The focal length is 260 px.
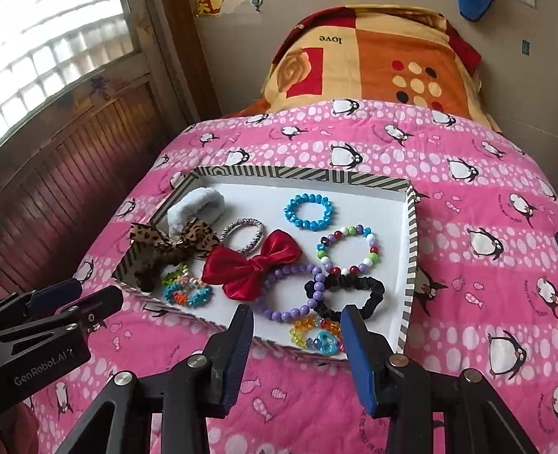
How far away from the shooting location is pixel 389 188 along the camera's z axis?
0.308m

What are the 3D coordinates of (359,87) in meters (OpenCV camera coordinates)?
(0.165, -0.300, 0.468)

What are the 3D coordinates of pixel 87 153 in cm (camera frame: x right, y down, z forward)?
(-45.1, -18.2, 45.9)

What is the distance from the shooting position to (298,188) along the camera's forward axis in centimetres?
36.5

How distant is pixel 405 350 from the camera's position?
0.189m

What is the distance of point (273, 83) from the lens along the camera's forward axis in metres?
0.581

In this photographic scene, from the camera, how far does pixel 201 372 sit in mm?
70

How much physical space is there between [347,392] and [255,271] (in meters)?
0.146

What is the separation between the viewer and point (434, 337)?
18.9cm

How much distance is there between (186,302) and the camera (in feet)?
0.852

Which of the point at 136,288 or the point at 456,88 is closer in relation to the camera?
the point at 136,288

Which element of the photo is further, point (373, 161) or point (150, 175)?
point (150, 175)

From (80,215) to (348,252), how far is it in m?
0.575

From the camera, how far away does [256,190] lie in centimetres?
38.2

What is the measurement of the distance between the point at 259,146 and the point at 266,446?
452 mm

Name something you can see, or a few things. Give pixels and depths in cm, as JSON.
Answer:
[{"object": "red bow", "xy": [251, 268], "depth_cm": 25.8}]

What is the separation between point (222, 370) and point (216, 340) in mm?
18

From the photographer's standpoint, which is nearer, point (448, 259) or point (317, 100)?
point (448, 259)
